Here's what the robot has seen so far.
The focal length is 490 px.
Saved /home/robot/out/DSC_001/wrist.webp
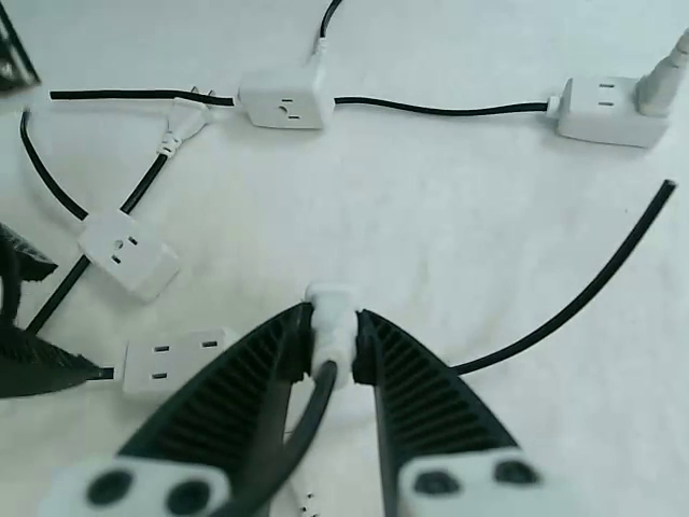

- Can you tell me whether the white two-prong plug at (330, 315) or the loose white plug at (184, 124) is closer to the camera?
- The white two-prong plug
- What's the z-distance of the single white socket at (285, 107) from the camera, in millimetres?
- 272 mm
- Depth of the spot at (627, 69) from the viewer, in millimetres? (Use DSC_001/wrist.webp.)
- 270 mm
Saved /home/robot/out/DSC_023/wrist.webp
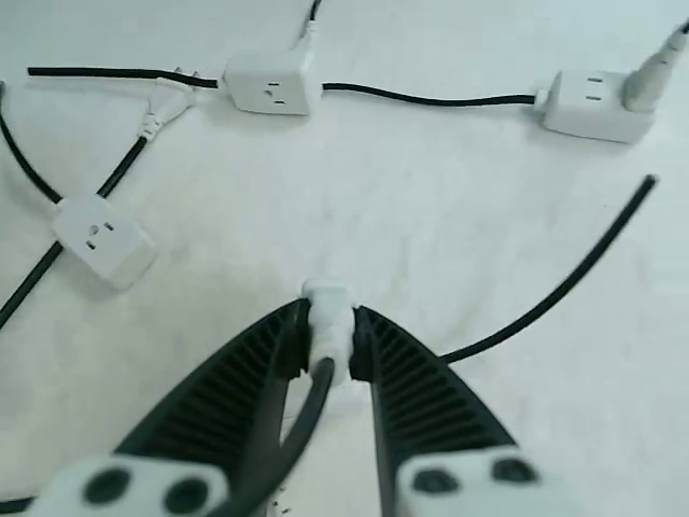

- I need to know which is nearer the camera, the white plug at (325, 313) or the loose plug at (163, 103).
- The white plug
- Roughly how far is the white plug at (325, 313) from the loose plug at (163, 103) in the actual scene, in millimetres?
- 221 mm
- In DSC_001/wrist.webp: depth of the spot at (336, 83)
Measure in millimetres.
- 299 mm
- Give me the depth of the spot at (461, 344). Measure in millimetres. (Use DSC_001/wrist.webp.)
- 218 mm
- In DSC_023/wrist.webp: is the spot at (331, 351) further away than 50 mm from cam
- Yes
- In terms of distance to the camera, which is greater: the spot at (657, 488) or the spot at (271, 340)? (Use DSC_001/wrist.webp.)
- The spot at (657, 488)
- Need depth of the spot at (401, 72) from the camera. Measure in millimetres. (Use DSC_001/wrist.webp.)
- 294 mm
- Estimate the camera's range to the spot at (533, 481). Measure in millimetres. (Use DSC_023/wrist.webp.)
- 74 mm
